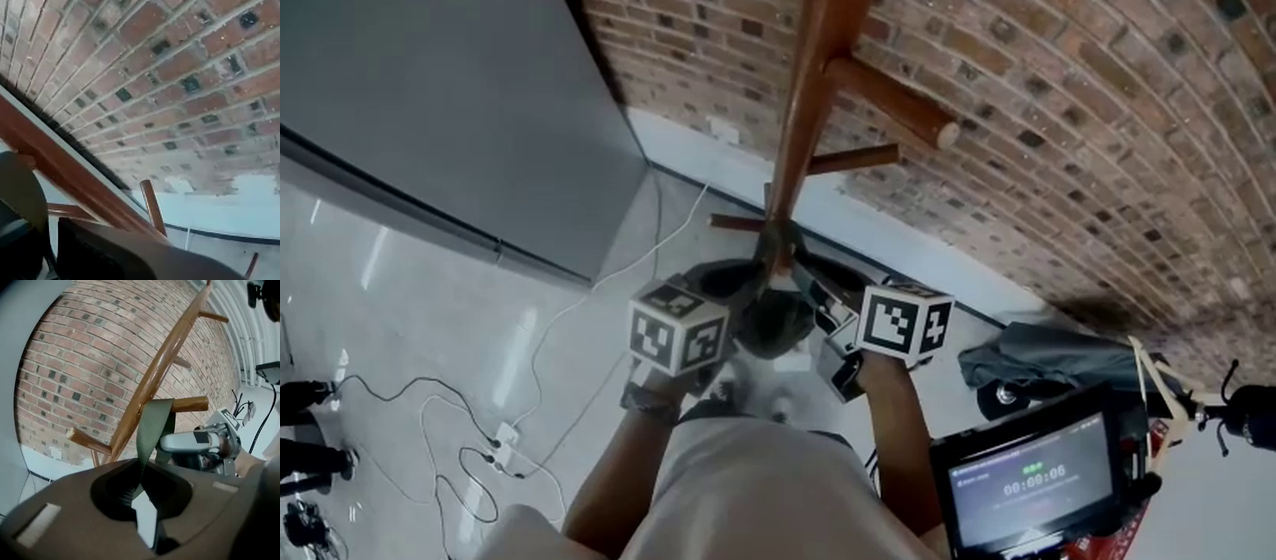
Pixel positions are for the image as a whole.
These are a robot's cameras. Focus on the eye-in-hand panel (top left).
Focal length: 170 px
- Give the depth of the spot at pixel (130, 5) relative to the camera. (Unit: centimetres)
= 29.9
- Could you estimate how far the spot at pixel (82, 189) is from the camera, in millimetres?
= 132
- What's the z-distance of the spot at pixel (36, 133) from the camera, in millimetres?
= 114
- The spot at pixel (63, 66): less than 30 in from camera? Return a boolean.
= True
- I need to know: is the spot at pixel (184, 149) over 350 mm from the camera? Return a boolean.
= True
